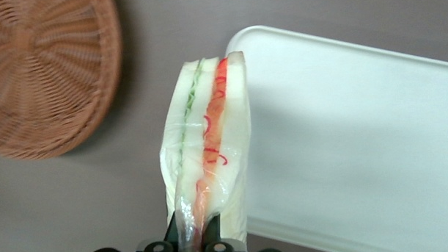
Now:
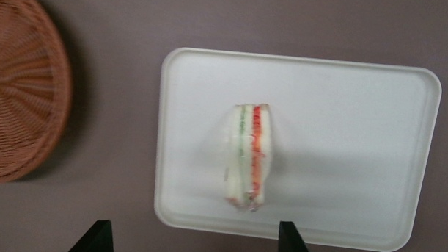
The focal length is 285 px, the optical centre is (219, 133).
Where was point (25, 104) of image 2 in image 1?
[63, 73]
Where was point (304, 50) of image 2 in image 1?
[406, 41]
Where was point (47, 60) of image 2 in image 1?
[91, 23]
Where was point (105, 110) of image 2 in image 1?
[154, 88]
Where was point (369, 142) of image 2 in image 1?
out of view
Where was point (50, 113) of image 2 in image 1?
[91, 86]
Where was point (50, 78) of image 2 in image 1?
[95, 45]
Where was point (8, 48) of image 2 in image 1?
[47, 4]
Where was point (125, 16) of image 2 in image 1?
out of view
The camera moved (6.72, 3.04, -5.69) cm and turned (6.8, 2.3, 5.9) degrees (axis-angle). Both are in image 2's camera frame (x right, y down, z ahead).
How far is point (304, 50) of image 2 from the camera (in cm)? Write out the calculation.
Same point in image 1: (406, 41)
Lens distortion: small
Without the rotation = (406, 41) rotated by (-6.8, -2.3, -5.9) degrees = (376, 62)
Disparity in x = 376 − 304 = 72 px
Pixels from centre = 376 − 219 = 157 px
Depth = (focal length × move right − pixels from centre × move ahead) ÷ disparity = (285 × 6.72 − 157 × (-5.69)) ÷ 72 = (1915.2 − (-893.33)) ÷ 72 = 2808.53 ÷ 72 = 39.0 cm
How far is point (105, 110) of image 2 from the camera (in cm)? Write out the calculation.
Same point in image 1: (154, 88)
Lens distortion: small
Without the rotation = (154, 88) rotated by (-6.8, -2.3, -5.9) degrees = (140, 129)
Disparity in x = 140 − 105 = 35 px
Pixels from centre = 140 − 219 = -79 px
Depth = (focal length × move right − pixels from centre × move ahead) ÷ disparity = (285 × 6.72 − (-79) × (-5.69)) ÷ 35 = (1915.2 − 449.51) ÷ 35 = 1465.69 ÷ 35 = 41.9 cm
